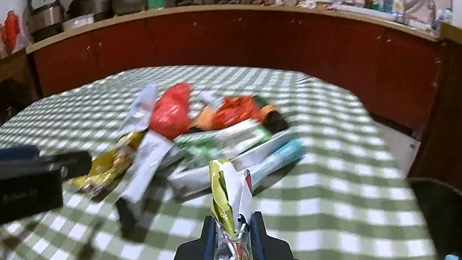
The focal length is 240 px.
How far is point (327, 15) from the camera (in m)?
1.382
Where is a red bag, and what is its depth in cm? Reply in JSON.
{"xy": [170, 120], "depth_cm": 22.1}
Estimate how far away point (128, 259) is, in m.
0.138
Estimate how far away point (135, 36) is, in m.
1.156
